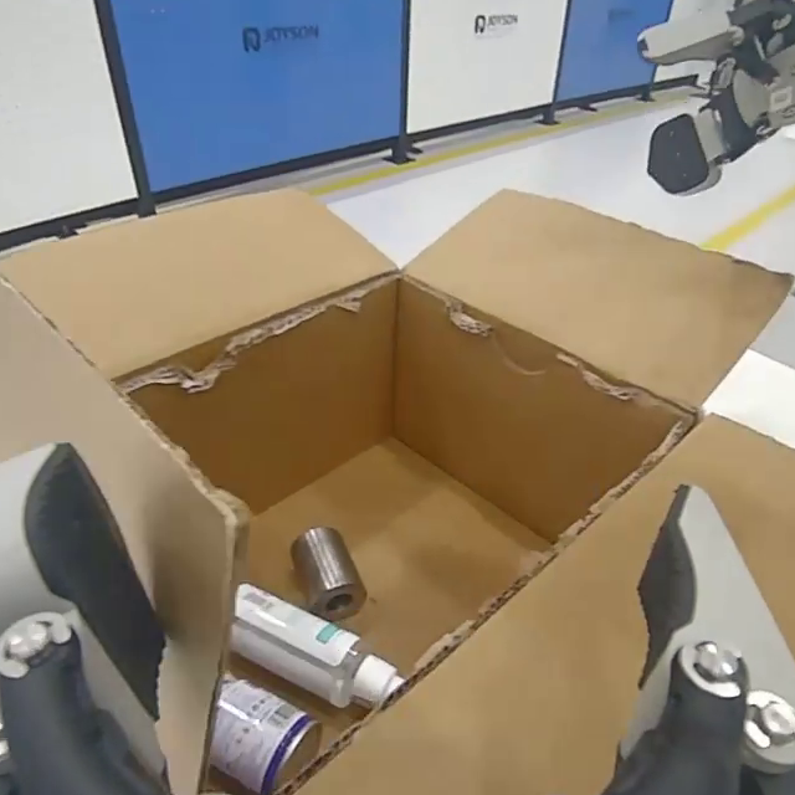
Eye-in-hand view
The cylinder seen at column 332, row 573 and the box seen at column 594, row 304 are 24.3 centimetres apart.
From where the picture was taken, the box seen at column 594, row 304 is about 38.5 centimetres away.
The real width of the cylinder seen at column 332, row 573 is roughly 4.2 centimetres.
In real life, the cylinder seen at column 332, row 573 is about 6.4 centimetres long.
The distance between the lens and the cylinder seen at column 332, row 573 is 38.3 centimetres.
